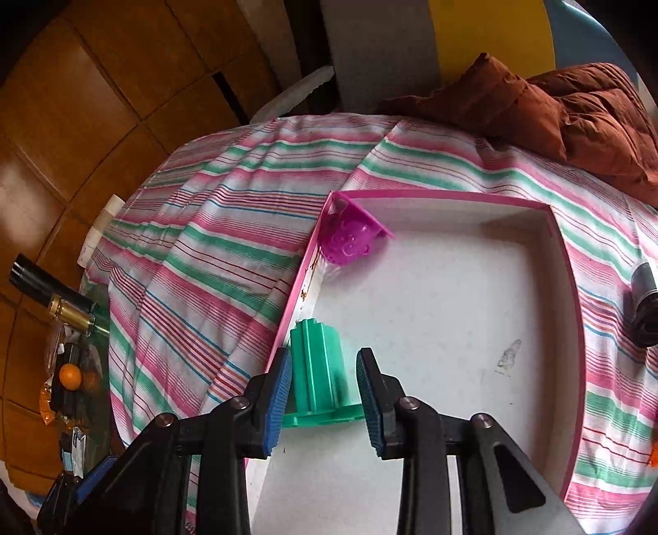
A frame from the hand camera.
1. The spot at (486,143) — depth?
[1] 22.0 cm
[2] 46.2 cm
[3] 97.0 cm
[1]
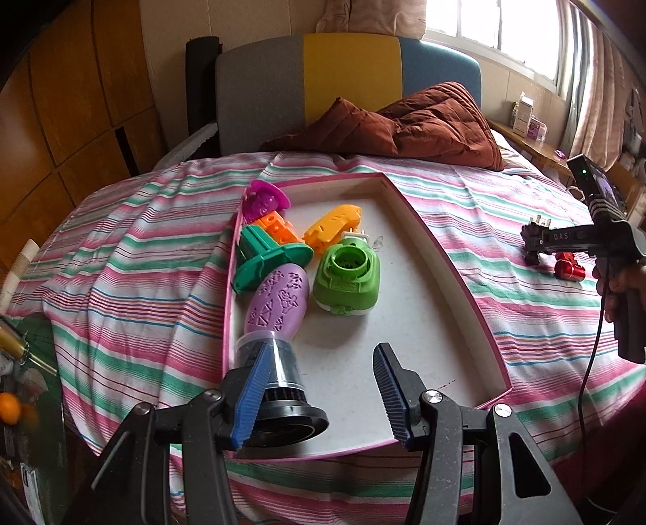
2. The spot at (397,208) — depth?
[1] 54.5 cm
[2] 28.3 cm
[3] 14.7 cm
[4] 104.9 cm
[2]
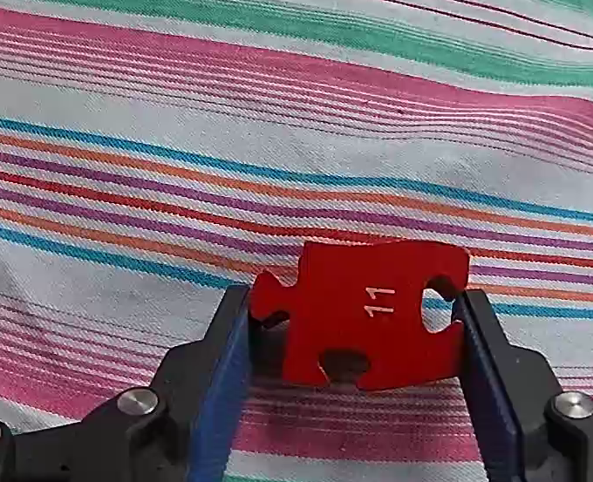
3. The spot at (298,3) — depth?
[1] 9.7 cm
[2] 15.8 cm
[2]
